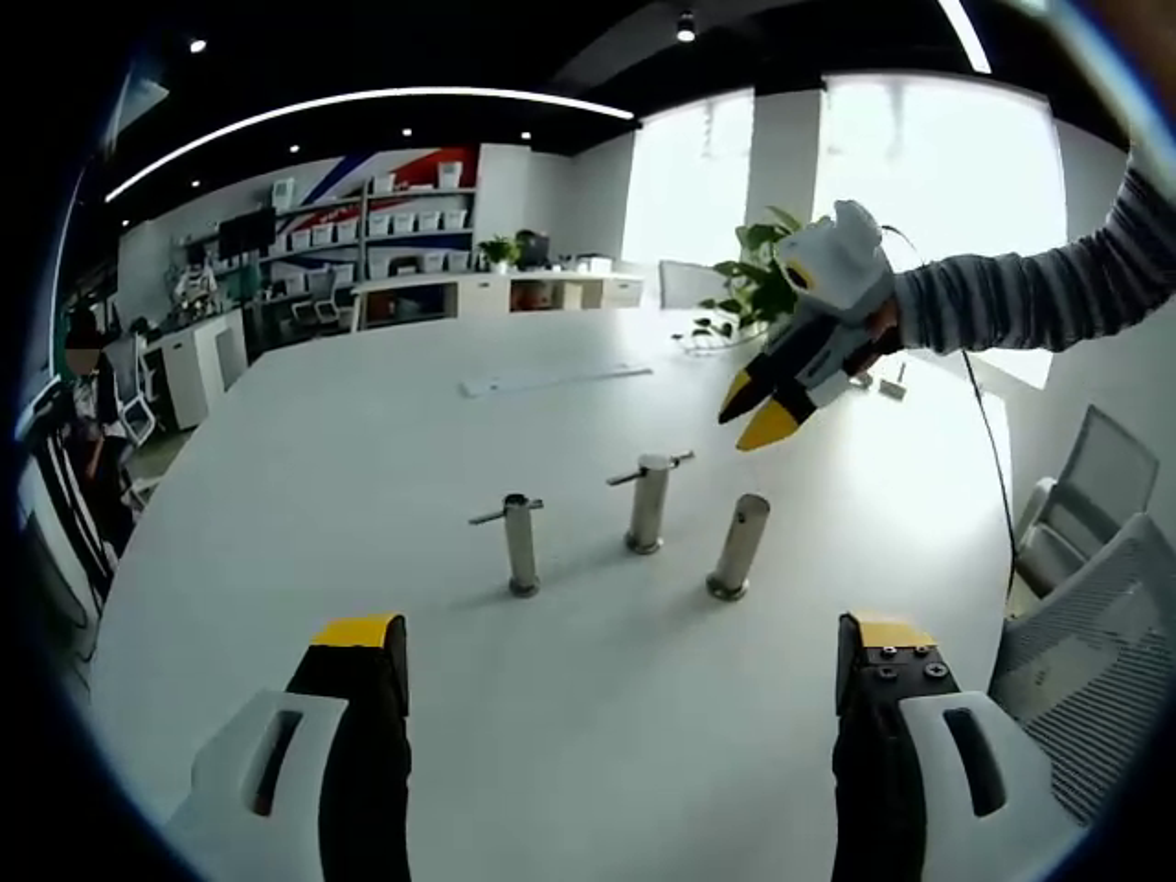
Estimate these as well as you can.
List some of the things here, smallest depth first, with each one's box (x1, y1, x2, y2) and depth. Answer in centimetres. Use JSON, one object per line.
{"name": "metal cylinder post", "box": [706, 494, 770, 601], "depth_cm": 21.6}
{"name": "green potted plant", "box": [691, 206, 803, 340], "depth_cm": 76.6}
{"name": "gray mesh chair", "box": [658, 261, 729, 309], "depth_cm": 166.1}
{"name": "white cabinet", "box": [458, 276, 509, 318], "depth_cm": 258.9}
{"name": "green potted plant", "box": [478, 235, 520, 274], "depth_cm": 289.2}
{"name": "white storage bin", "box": [336, 219, 358, 243], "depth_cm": 335.7}
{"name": "white storage bin", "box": [368, 211, 391, 237], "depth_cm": 351.4}
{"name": "white storage bin", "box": [437, 162, 463, 189], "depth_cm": 374.7}
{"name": "white storage bin", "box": [368, 254, 391, 279], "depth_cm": 377.4}
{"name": "white storage bin", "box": [417, 211, 441, 232], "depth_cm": 385.1}

